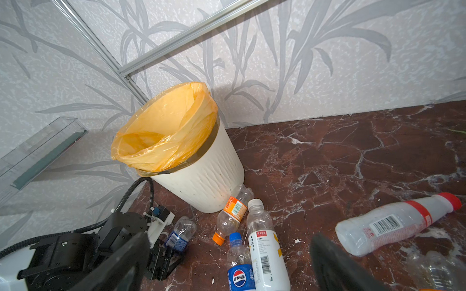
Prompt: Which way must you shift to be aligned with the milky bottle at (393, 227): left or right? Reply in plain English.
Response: The side of the gripper that the milky bottle at (393, 227) is on is the right.

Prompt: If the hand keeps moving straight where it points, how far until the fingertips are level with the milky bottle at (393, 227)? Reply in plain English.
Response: The fingertips would draw even with the milky bottle at (393, 227) after a forward move of 0.133 m.

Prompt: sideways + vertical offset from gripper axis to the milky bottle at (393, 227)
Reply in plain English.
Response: The in-plane displacement from the gripper axis to the milky bottle at (393, 227) amounts to 0.284 m to the right and 0.153 m down.

